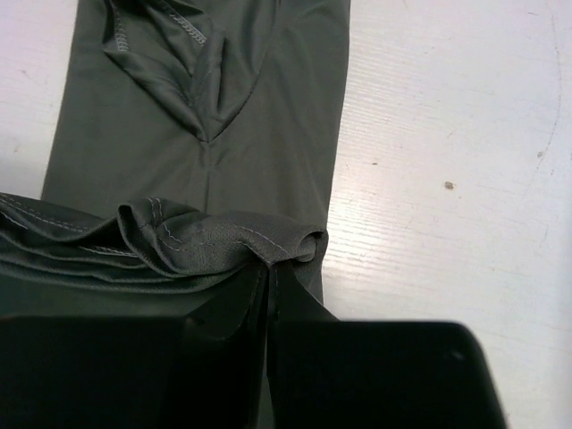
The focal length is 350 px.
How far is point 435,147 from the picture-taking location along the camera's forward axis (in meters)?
0.252

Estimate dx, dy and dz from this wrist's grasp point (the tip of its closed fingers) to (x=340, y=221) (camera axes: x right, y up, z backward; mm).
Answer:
(44, 16, -94)

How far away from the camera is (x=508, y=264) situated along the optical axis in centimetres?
24.1

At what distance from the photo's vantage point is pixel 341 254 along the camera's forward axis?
0.789ft

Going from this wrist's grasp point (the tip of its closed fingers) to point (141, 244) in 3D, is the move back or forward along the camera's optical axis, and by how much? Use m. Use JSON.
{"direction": "forward", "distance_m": 0.024}

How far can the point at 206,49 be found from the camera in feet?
0.847

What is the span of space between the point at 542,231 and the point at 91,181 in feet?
1.052

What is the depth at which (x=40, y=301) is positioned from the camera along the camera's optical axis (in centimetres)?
22.9

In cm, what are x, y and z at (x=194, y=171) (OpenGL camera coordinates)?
(-6.5, 3.4, -24.7)

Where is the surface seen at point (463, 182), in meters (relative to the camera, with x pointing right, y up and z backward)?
(0.127, 0.027, -0.249)

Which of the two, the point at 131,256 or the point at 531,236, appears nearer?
the point at 131,256

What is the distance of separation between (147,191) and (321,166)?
124 mm

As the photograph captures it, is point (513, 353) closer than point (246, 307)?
No

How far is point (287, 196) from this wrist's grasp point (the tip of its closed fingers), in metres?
0.100

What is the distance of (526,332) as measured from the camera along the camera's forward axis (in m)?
0.234

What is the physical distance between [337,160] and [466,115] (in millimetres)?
102

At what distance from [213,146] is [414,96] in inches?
5.99

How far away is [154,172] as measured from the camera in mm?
247

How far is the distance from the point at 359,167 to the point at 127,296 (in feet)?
0.585

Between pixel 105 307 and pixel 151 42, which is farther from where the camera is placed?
pixel 151 42

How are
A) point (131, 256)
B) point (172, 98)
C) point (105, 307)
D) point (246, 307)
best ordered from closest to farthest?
point (246, 307), point (131, 256), point (105, 307), point (172, 98)

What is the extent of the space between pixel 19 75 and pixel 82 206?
0.114 meters

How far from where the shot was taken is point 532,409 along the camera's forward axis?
0.745 ft

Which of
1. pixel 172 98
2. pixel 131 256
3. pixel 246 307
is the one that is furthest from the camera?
pixel 172 98

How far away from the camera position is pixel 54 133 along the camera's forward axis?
0.250 meters

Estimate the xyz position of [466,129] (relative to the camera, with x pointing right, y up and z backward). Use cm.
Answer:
(13.2, 6.7, -25.5)

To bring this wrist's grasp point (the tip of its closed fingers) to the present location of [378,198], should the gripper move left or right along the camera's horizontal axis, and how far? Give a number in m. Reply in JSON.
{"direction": "right", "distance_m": 0.071}
